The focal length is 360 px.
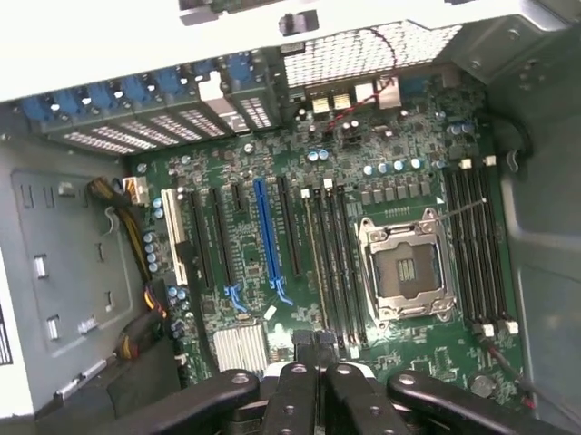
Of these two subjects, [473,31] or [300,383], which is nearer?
[300,383]

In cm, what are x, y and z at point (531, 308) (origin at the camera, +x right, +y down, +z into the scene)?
(20.4, 7.3, 29.8)

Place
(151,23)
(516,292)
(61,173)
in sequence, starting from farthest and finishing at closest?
1. (151,23)
2. (516,292)
3. (61,173)

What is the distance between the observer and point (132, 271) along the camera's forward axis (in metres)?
0.317

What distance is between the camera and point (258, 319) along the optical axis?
329 millimetres

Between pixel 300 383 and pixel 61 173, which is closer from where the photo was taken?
pixel 300 383

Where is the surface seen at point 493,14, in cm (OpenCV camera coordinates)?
(10.2, -10.4, 17.7)

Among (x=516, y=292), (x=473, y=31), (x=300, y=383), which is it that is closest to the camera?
(x=300, y=383)

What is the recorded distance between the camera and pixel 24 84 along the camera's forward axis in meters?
0.176

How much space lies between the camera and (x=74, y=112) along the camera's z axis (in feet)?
0.691

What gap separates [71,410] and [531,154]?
354 mm

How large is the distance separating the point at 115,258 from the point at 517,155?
338 millimetres

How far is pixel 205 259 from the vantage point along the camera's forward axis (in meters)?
0.321

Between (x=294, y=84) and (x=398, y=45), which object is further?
(x=294, y=84)

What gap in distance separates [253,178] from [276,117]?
61 millimetres

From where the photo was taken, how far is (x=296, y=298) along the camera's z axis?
1.070ft

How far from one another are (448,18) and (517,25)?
0.046 m

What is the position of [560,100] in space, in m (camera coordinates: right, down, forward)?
(0.175, -0.079, 0.228)

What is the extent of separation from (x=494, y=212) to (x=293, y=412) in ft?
0.975

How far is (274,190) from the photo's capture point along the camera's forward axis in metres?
0.322

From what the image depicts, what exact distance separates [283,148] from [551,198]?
211 millimetres

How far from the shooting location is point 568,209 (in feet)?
0.785

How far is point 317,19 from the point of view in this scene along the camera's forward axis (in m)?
0.168
